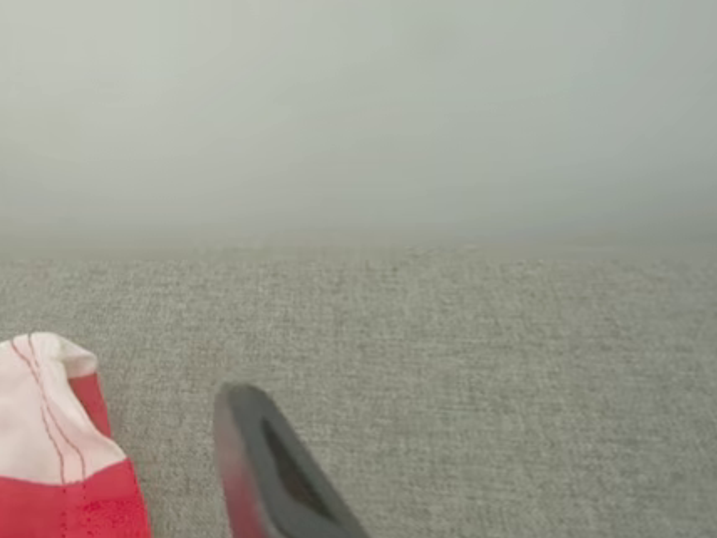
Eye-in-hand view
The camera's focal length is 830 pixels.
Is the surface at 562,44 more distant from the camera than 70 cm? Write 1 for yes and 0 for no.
0
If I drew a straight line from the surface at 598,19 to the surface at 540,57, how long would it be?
That's roughly 2 cm.
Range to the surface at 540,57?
Approximately 35 cm.
